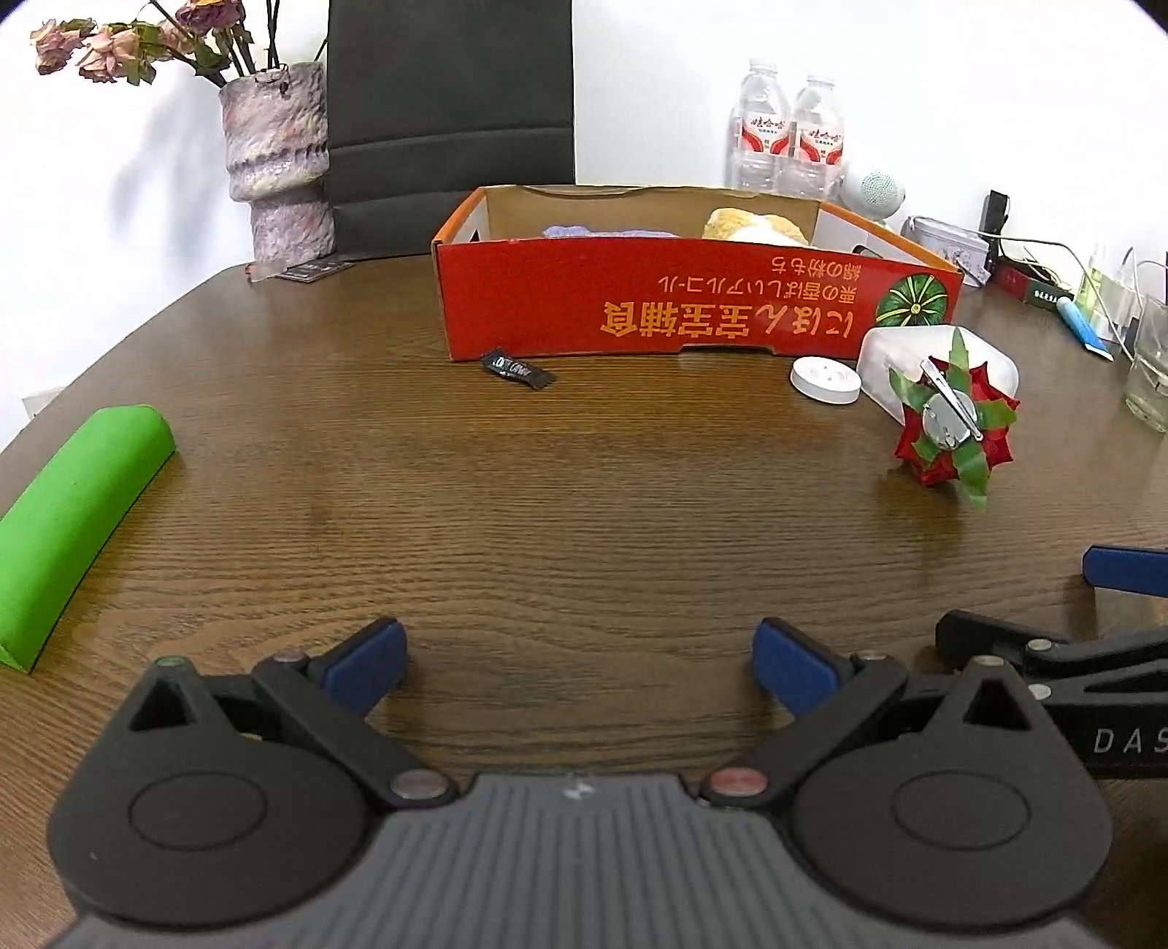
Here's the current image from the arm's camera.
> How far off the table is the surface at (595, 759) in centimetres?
0.0 centimeters
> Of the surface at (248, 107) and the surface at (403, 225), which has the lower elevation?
the surface at (403, 225)
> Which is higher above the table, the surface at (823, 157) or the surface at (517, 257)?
the surface at (823, 157)
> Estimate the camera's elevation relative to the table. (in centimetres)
13.4 centimeters
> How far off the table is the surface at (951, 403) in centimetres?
4.3 centimeters
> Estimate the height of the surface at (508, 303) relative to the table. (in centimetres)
3.5 centimeters
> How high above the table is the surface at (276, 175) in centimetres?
11.1 centimeters
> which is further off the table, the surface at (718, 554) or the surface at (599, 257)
the surface at (599, 257)
